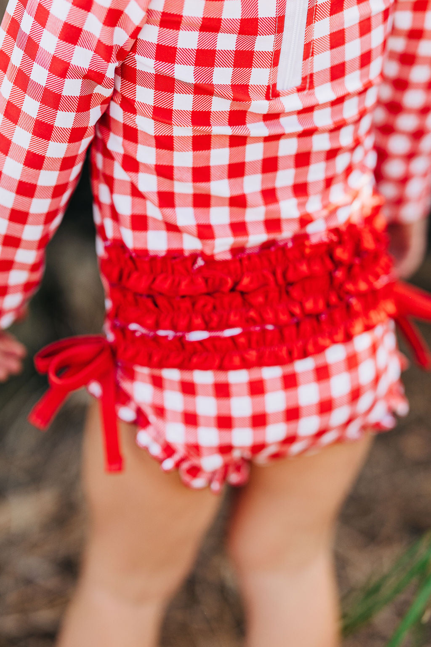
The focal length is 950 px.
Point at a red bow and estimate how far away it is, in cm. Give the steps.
Location: (75, 376)
Endpoints: (61, 340), (115, 470)
Span in the image = √((115 − 61)² + (470 − 340)²) = 141 px
Real span ≈ 10.9 cm
Depth = focal length × real span / span in the image = 950 × 10.9 / 141 = 73.4 cm
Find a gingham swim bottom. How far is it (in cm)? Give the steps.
Location: (262, 407)
Endpoints: (125, 421), (401, 384)
Span in the image = √((401 − 125)² + (421 − 384)²) = 278 px
Real span ≈ 21.2 cm
Depth = focal length × real span / span in the image = 950 × 21.2 / 278 = 72.4 cm
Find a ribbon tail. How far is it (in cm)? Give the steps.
Location: (110, 426)
Endpoints: (107, 377), (114, 470)
Span in the image = √((114 − 107)² + (470 − 377)²) = 93 px
Real span ≈ 7.2 cm
Depth = focal length × real span / span in the image = 950 × 7.2 / 93 = 73.5 cm
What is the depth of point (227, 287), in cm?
69.1
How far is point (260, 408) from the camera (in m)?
0.713
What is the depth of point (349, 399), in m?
0.737
